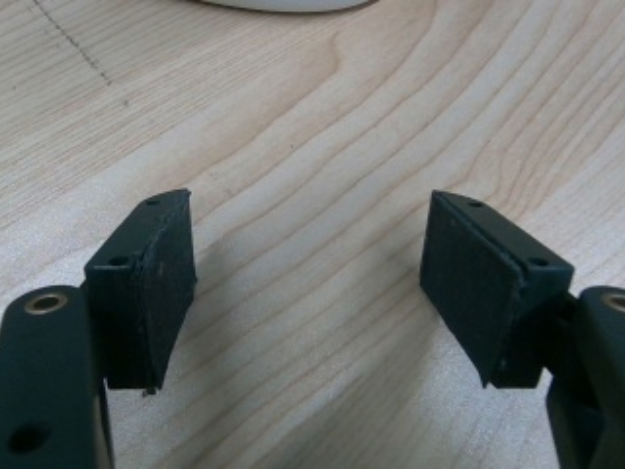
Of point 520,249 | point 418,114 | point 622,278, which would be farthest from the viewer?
point 418,114

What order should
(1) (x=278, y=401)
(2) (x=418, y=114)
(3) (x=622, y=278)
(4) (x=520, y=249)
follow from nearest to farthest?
(4) (x=520, y=249)
(1) (x=278, y=401)
(3) (x=622, y=278)
(2) (x=418, y=114)

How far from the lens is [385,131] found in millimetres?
131

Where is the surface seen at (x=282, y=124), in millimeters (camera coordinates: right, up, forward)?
(-9, 34, 129)

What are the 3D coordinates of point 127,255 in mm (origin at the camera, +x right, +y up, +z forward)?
(-30, -3, 68)

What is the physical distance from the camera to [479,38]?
153 mm

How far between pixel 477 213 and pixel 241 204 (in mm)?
61

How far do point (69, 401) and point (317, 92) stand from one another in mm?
114

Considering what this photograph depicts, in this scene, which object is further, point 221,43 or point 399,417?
point 221,43

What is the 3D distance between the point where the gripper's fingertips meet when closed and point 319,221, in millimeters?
7

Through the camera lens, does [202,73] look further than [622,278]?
Yes

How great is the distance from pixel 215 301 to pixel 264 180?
3.7 cm

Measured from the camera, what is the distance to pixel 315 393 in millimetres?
96

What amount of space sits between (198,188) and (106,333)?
5.7 cm

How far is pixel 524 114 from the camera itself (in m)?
0.138

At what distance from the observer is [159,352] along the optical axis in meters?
0.074

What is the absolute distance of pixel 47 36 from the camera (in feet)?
0.455

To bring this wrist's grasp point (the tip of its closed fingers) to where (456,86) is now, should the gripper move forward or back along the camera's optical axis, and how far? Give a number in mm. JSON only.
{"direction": "forward", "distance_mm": 29}

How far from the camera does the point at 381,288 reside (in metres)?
0.109

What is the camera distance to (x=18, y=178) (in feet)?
0.372

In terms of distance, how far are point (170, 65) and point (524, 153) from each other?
0.115 meters

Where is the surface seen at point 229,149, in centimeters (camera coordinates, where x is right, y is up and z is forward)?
(-2.5, 2.5, 12.4)

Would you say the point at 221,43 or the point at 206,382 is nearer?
the point at 206,382

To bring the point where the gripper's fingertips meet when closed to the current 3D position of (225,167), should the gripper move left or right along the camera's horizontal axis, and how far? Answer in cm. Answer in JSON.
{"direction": "left", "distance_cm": 2.7}

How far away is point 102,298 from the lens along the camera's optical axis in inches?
2.60

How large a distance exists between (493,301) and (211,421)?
63mm

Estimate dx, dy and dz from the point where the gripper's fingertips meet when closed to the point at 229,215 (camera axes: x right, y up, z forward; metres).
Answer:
(-0.024, 0.007, 0.002)
